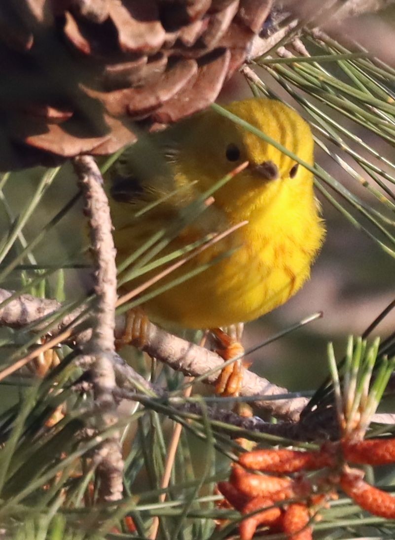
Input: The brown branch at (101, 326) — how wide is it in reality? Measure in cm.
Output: about 0.5 cm
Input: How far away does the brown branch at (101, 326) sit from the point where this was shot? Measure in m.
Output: about 0.251 m
